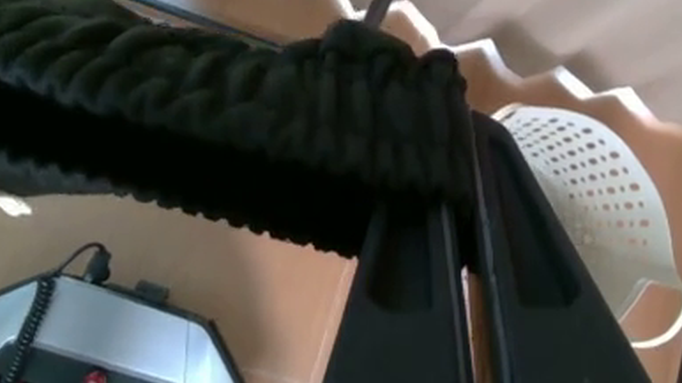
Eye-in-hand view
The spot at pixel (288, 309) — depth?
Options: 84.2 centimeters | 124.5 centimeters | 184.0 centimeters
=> 124.5 centimeters
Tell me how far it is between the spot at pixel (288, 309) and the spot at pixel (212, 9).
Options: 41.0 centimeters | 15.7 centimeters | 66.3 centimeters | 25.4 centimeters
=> 66.3 centimeters
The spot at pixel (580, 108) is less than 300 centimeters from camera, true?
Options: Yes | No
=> Yes
